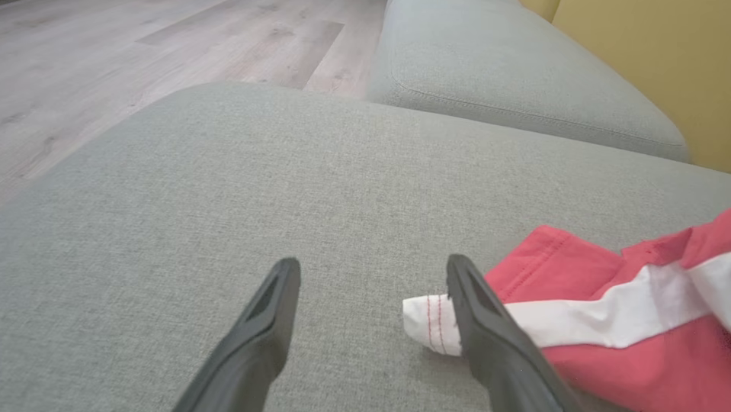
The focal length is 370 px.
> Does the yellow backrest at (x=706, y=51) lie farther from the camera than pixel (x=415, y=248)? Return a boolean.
True
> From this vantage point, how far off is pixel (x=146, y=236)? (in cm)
Approximately 21.9cm.
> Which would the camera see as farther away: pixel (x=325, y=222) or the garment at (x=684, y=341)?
Pixel (x=325, y=222).
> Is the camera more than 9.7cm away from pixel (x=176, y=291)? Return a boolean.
True
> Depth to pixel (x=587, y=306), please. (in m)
Approximately 0.177m.
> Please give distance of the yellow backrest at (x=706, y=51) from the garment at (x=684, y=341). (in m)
Approximately 0.776m.
